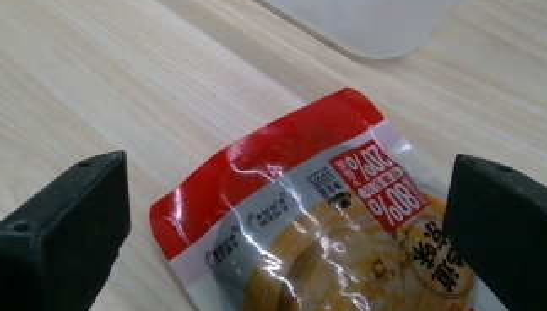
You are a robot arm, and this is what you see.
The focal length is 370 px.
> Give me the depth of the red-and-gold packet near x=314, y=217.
Approximately 116 millimeters.
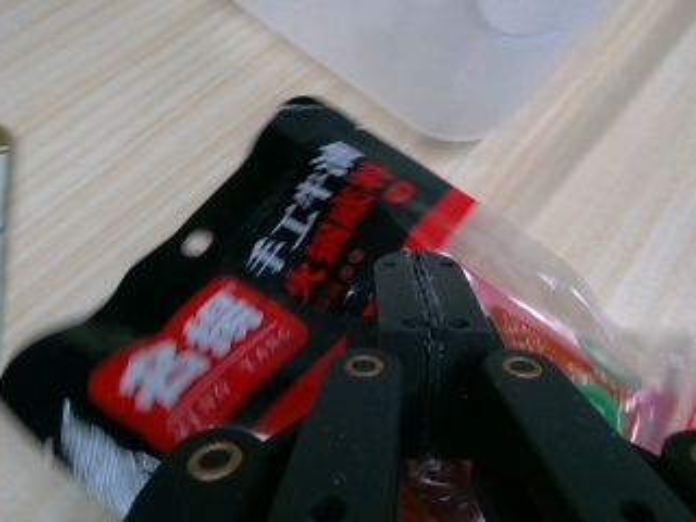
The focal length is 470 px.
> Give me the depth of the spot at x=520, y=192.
Approximately 148 millimeters.
